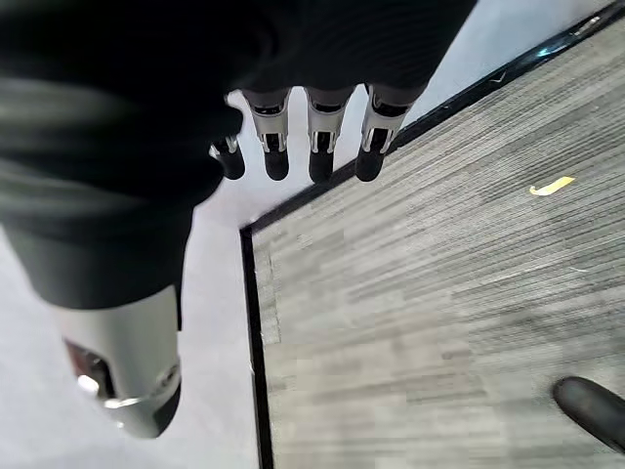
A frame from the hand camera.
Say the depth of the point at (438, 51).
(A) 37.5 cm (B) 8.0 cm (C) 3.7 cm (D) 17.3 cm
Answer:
B
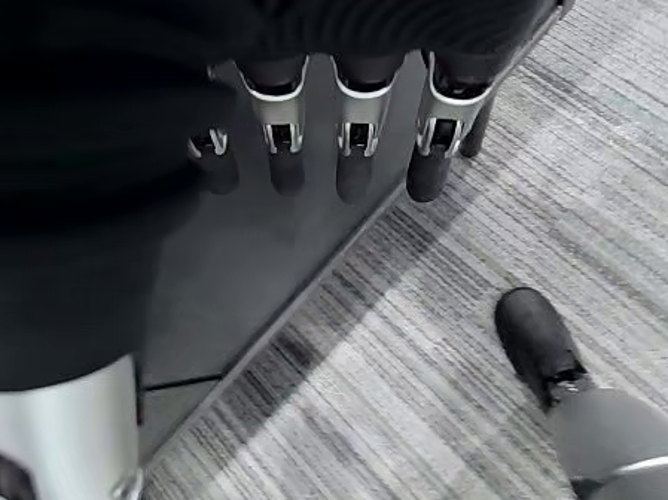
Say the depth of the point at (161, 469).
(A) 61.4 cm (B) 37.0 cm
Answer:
A
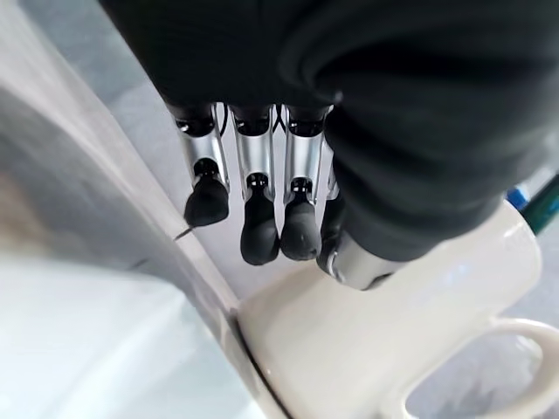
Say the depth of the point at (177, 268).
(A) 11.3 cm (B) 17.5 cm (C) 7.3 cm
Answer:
A
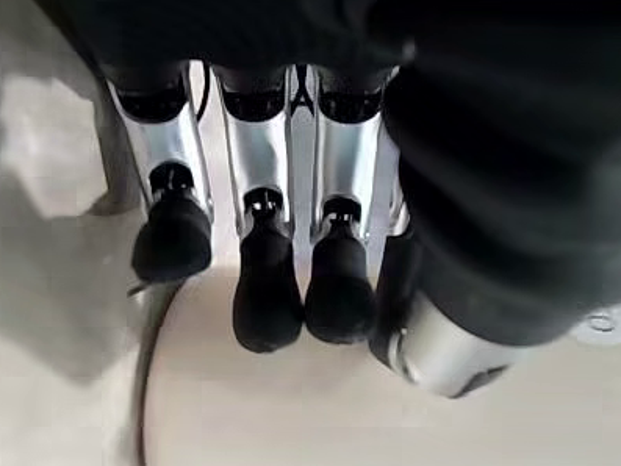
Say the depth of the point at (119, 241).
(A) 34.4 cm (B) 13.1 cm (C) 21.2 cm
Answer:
B
